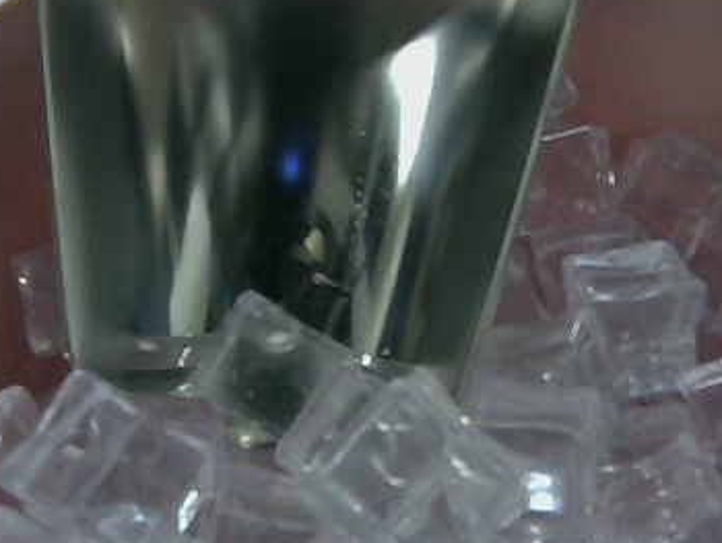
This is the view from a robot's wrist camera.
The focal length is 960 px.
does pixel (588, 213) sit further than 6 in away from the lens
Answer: yes
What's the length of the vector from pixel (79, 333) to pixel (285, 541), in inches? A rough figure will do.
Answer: 2
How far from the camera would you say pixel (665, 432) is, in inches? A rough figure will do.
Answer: 8
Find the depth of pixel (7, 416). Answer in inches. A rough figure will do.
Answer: 7
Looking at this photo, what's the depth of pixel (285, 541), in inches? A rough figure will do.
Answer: 6
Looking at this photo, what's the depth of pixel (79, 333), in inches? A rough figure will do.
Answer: 7
